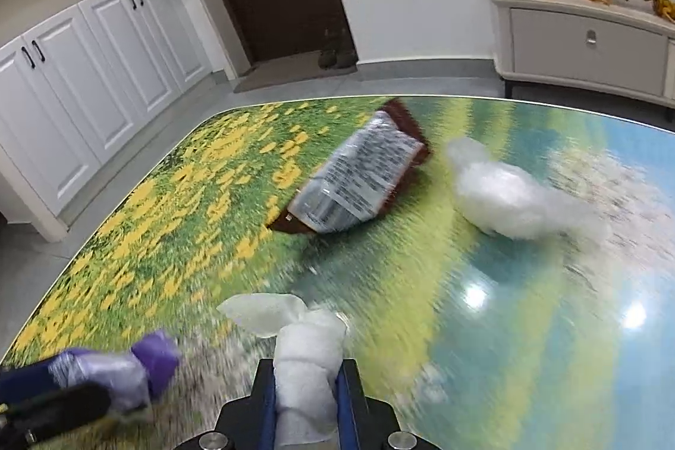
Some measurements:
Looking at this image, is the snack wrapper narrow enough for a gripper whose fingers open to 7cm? yes
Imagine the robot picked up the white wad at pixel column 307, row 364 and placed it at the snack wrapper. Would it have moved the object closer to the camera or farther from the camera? farther
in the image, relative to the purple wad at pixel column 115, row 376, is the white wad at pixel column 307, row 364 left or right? right
